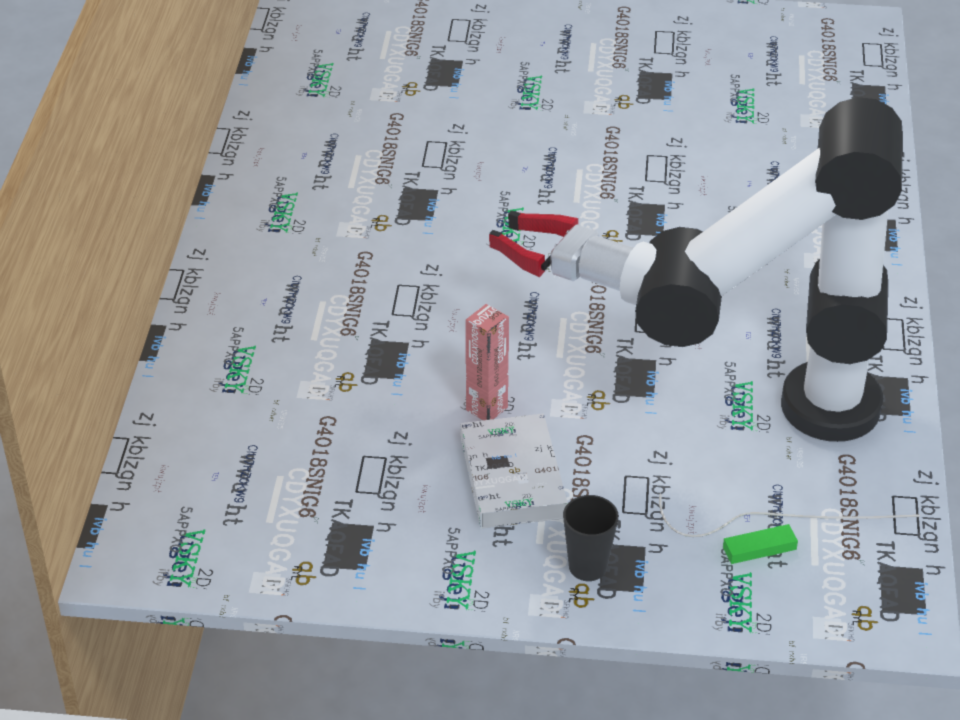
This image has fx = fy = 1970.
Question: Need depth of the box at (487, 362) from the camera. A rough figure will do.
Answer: Around 276 cm

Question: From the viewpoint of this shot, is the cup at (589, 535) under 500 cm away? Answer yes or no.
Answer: Yes

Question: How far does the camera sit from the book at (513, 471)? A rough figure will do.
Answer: Around 273 cm

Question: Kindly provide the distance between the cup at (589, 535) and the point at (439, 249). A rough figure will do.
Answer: Around 73 cm

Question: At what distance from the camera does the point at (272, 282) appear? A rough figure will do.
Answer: Around 307 cm

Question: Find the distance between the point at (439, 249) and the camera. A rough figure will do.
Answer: Around 313 cm

